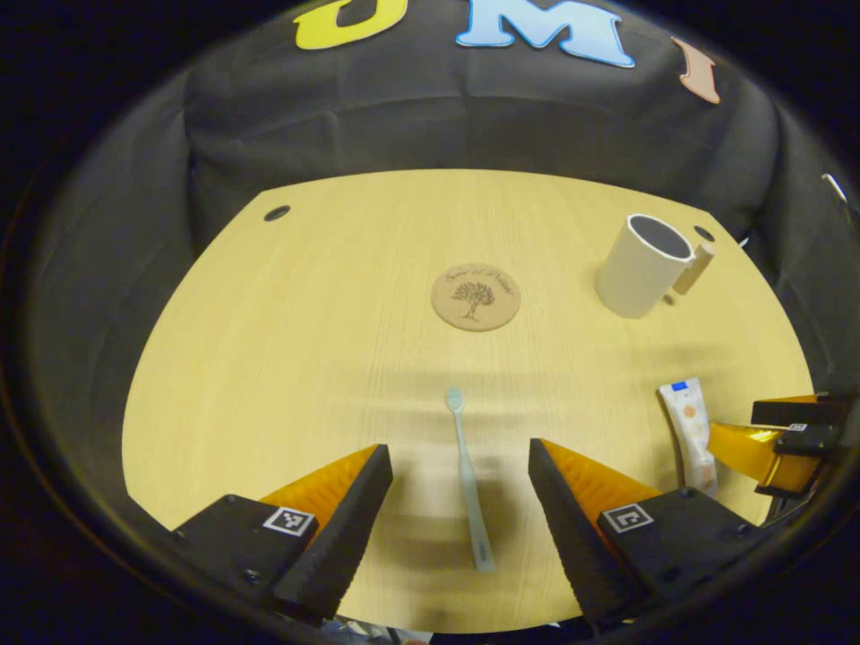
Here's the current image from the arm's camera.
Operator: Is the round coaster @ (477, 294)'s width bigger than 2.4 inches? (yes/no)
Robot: yes
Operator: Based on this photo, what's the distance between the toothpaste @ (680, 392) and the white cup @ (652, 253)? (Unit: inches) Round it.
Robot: About 6 inches apart.
